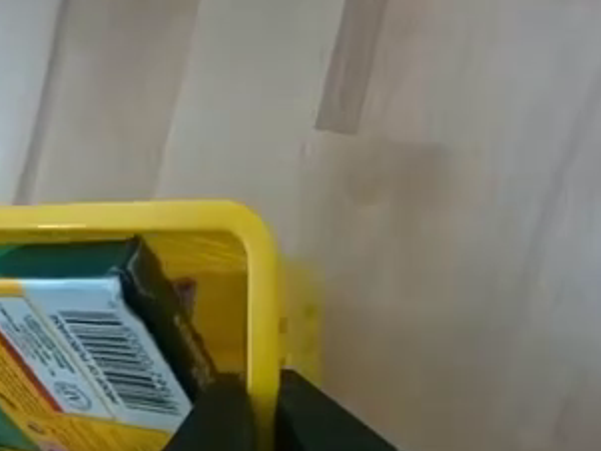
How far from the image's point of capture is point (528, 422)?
0.164 meters

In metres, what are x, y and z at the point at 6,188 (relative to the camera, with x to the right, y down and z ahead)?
(-0.099, -0.013, 0.208)

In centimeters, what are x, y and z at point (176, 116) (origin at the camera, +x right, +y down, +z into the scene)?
(-3.8, -3.3, 19.8)

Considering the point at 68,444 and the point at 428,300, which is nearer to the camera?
the point at 68,444

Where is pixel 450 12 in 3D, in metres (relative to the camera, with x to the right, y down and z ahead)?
(0.038, -0.056, 0.184)

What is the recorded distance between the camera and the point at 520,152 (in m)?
0.174

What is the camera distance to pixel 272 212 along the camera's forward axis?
0.611 feet

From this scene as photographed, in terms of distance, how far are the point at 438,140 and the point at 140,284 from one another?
0.324 ft

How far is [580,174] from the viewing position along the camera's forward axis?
17.0 cm

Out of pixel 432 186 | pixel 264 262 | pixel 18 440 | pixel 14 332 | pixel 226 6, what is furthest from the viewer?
pixel 226 6

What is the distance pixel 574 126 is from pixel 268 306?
4.31 inches

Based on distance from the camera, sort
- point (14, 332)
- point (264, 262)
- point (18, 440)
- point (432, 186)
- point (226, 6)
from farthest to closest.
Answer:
point (226, 6) > point (432, 186) > point (18, 440) > point (14, 332) > point (264, 262)

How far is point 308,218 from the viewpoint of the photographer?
18.4cm

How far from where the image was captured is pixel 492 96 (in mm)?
178

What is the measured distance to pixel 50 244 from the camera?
0.397 feet

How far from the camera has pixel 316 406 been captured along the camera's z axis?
0.090 m

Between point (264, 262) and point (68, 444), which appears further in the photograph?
point (68, 444)

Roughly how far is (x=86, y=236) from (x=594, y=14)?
136 mm

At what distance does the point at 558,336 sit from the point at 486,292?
19 mm

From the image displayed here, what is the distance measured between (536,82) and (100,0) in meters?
0.134

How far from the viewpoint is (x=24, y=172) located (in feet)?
0.681

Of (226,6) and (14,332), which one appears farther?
(226,6)
